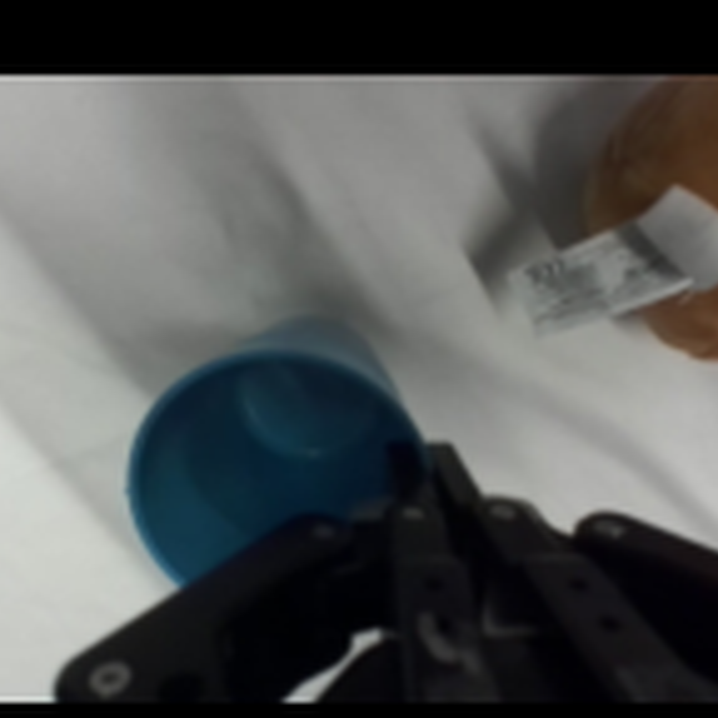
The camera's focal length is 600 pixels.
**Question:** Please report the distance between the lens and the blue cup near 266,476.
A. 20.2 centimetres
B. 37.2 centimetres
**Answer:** A.

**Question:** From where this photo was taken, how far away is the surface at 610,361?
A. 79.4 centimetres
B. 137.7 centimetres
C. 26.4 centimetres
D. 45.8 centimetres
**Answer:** C.

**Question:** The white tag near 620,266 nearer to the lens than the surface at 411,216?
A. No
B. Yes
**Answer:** B.

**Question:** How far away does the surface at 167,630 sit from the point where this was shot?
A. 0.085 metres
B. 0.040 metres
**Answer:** A.

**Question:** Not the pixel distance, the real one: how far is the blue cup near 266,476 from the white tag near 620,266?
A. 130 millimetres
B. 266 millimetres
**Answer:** A.

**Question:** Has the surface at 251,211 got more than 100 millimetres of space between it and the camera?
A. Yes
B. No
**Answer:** A.

